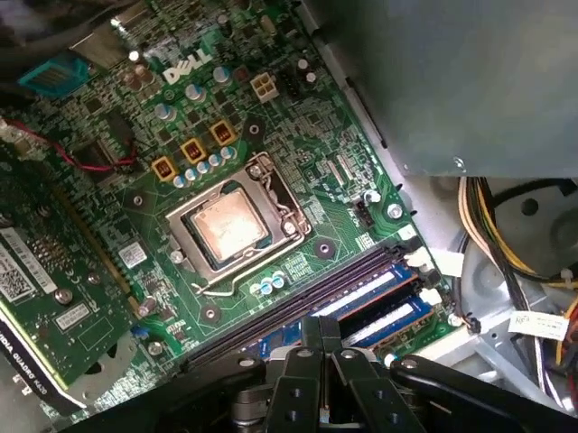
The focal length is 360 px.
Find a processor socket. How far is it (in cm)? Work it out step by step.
Position in the image: (241, 223)
Endpoints: (185, 255), (290, 192)
Span in pixels = sqrt((290 - 185)^2 + (255 - 192)^2) = 122 px
Real span ≈ 6.7 cm
Distance from the camera = focal length * real span / span in pixels = 360 * 6.7 / 122 = 19.8 cm
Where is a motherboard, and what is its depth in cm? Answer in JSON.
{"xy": [201, 198], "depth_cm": 19.2}
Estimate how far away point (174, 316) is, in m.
0.205
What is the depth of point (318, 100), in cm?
19.0
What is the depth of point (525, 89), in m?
0.078
